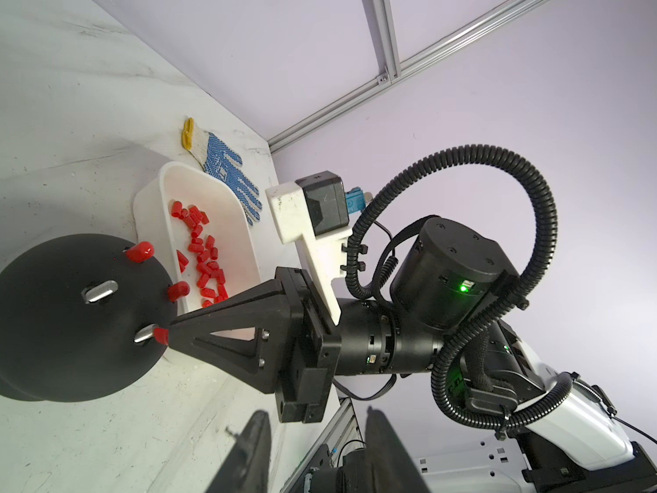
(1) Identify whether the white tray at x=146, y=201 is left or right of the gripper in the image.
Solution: left
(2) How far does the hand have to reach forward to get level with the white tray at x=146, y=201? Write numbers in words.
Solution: twenty-eight centimetres
